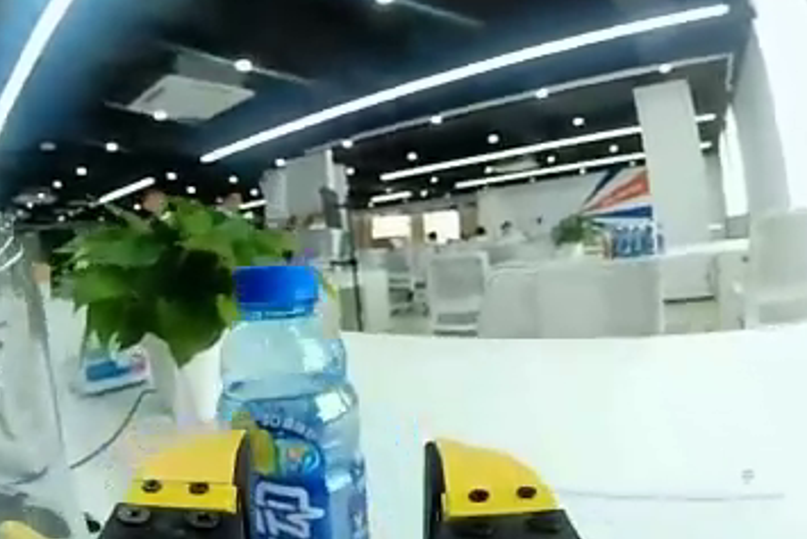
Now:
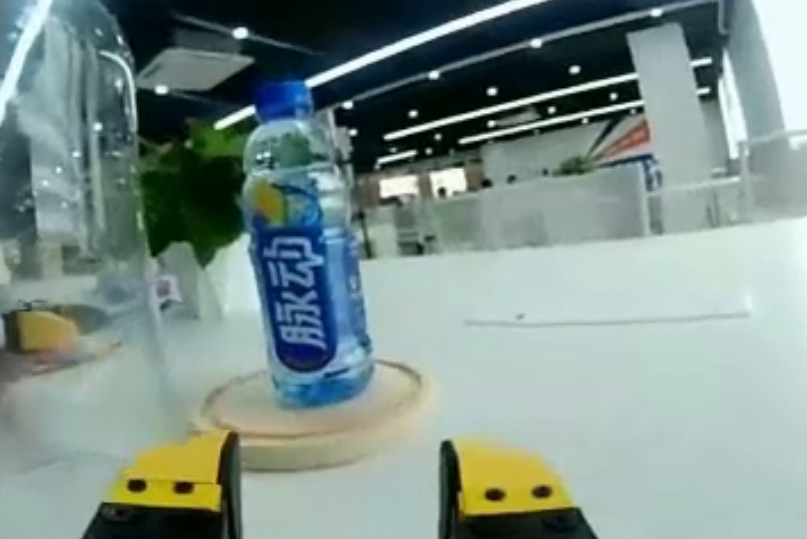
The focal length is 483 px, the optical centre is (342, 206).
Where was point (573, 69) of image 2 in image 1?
[577, 120]
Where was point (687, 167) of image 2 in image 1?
[686, 225]
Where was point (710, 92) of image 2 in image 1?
[711, 146]
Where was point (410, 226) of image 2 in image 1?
[401, 271]
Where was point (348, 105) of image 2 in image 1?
[348, 144]
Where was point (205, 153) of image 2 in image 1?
[187, 246]
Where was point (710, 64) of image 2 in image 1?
[714, 120]
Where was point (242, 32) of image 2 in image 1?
[245, 65]
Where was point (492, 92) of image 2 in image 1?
[493, 139]
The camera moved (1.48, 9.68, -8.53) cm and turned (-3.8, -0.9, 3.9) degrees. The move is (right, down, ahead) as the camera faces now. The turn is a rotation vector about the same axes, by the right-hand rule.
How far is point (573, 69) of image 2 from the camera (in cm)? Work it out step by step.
Same point in image 1: (577, 120)
Lens distortion: too large to triangulate
Depth ≈ 479.1 cm
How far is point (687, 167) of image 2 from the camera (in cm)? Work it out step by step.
Same point in image 1: (686, 225)
Lens distortion: too large to triangulate
Depth ≈ 410.7 cm
